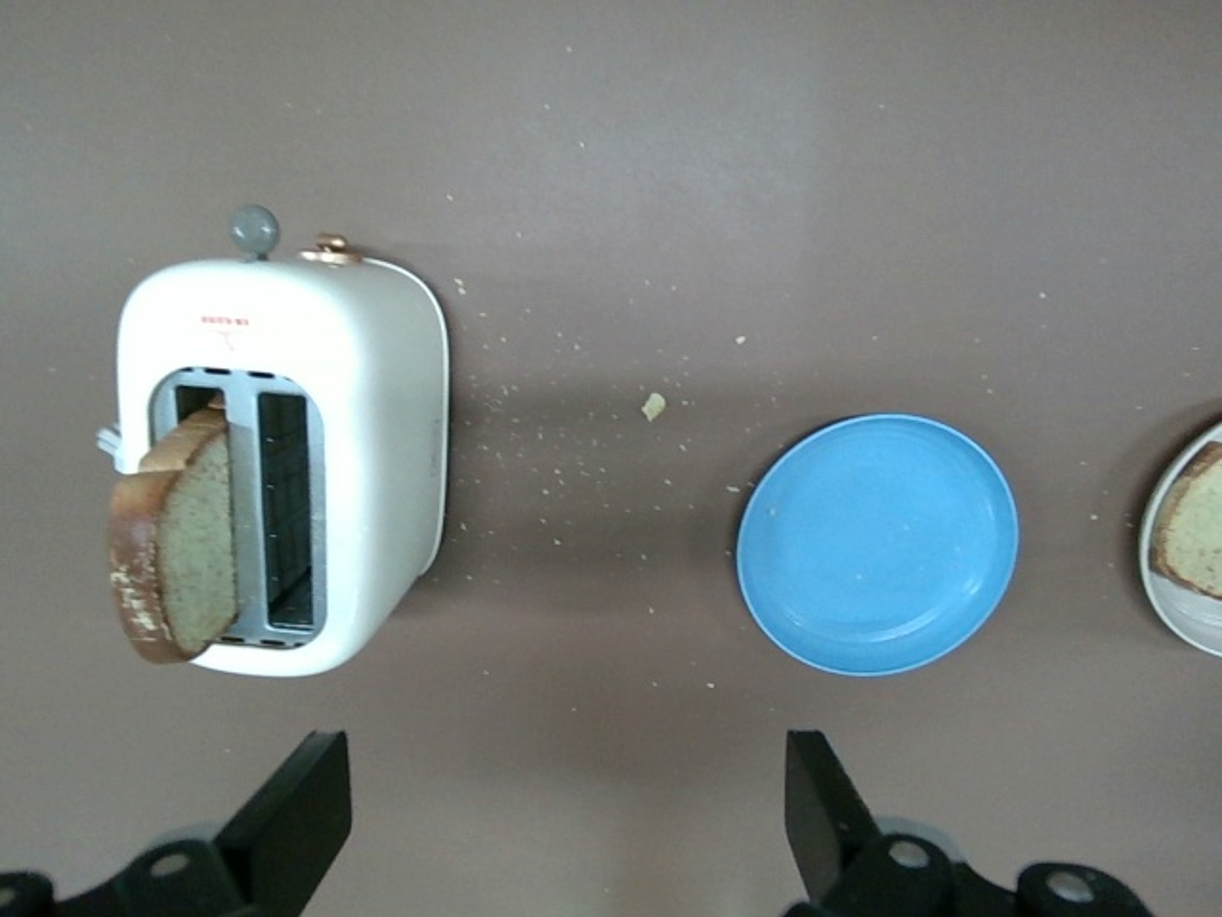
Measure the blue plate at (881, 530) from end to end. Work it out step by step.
Actual size ≈ 19.6 cm
Opposite edges: (739, 545), (1016, 545)
Size in pixels = 1016 - 739 = 277 px
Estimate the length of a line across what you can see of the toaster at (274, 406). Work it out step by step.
Actual size ≈ 21.8 cm
Opposite edges: (261, 673), (282, 261)
Size in pixels = √((282 - 261)² + (673 - 261)²) = 413 px
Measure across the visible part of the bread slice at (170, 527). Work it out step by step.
Actual size ≈ 10.2 cm
Opposite edges: (165, 438), (178, 660)
Size in pixels = √((178 - 165)² + (660 - 438)²) = 222 px
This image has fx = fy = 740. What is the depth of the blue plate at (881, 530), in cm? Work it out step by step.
Distance from the camera = focal length · actual size / size in pixels = 740 · 19.6 / 277 = 52.4 cm
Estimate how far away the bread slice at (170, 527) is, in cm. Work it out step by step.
Distance from the camera = focal length · actual size / size in pixels = 740 · 10.2 / 222 = 34.0 cm
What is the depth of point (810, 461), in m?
0.52
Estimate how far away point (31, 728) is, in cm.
60.2
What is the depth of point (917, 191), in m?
0.48
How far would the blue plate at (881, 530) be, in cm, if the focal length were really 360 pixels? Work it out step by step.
Distance from the camera = focal length · actual size / size in pixels = 360 · 19.6 / 277 = 25.5 cm
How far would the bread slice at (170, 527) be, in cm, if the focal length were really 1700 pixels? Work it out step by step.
Distance from the camera = focal length · actual size / size in pixels = 1700 · 10.2 / 222 = 78.1 cm
